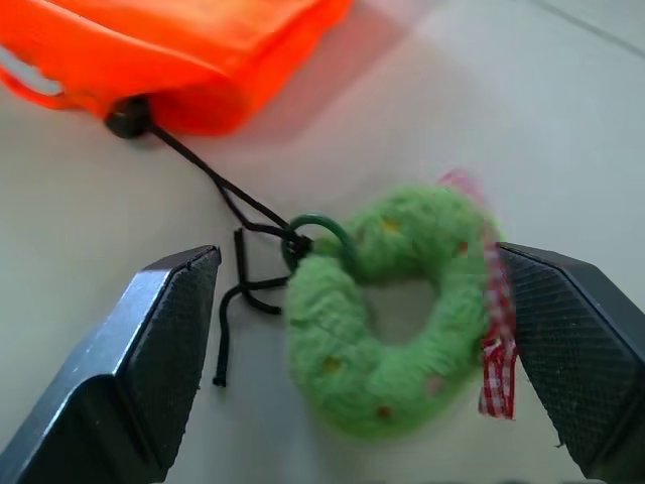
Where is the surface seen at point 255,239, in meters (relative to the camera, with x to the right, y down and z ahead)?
(-0.019, 0.000, 0.124)

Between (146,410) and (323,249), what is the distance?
0.217ft

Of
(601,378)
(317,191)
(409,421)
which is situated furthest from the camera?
(317,191)

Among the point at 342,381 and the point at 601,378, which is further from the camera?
the point at 342,381

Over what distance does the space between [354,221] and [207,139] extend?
0.214 ft

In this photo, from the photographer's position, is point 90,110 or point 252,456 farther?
point 90,110

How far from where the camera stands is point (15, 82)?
0.492 ft

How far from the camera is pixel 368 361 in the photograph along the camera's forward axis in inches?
3.68

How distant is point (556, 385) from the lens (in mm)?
74

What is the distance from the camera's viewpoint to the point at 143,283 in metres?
0.072

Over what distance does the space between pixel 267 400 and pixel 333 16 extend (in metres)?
0.157

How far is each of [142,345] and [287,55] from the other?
0.127 meters

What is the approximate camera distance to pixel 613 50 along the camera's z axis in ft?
0.645

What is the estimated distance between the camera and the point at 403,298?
11.6cm

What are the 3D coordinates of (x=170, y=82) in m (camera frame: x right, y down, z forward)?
(-0.045, -0.049, 0.121)

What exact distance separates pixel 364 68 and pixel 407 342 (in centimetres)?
12.3

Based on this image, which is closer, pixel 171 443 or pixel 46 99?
pixel 171 443

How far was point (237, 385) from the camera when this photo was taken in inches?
3.94

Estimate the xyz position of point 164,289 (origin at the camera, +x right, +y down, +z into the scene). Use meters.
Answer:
(-0.027, 0.009, 0.071)

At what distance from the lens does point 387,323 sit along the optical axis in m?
0.112

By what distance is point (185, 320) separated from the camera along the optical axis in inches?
3.02

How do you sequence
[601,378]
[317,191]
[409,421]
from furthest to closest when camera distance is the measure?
[317,191] → [409,421] → [601,378]

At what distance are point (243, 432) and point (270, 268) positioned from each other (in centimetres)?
4.5
